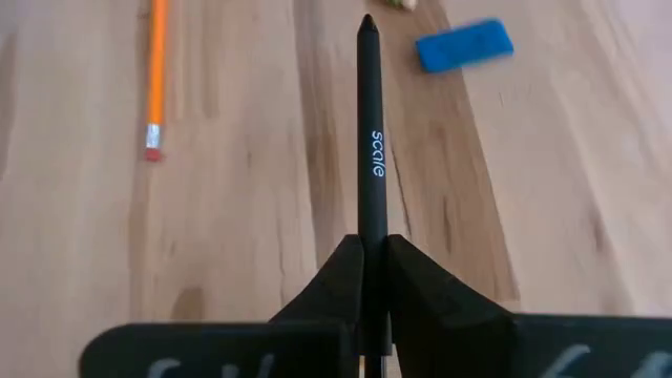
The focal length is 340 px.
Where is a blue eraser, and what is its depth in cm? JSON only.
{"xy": [477, 42], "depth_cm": 17.8}
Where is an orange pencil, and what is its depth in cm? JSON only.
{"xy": [158, 111], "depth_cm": 19.2}
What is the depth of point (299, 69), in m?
0.19
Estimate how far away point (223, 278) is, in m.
0.17
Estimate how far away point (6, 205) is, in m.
0.19
